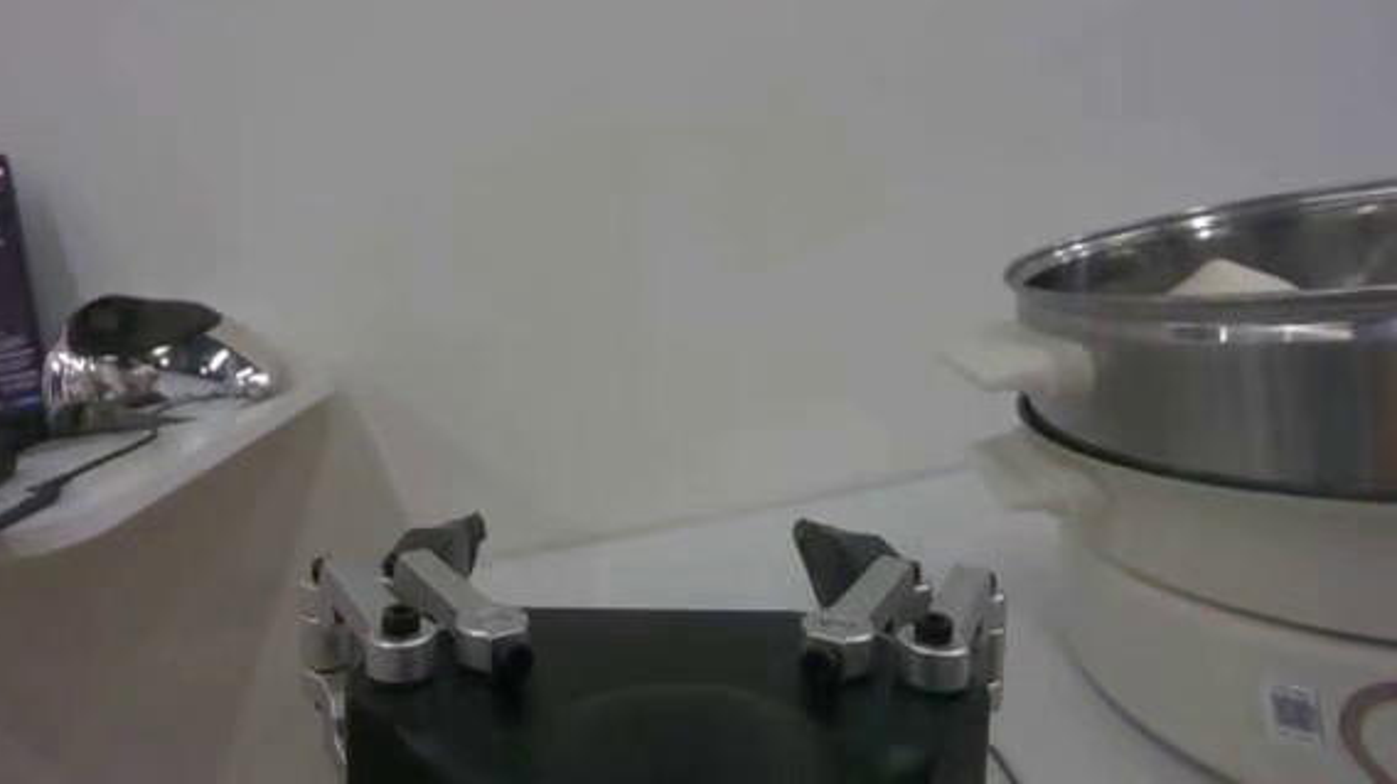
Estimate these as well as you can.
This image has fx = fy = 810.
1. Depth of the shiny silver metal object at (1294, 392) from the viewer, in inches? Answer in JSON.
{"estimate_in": 10.9}
